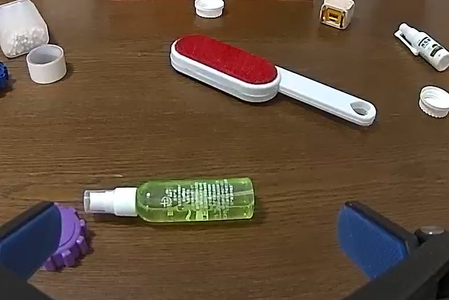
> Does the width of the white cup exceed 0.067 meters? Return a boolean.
false
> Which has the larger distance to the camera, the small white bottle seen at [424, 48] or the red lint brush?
the small white bottle
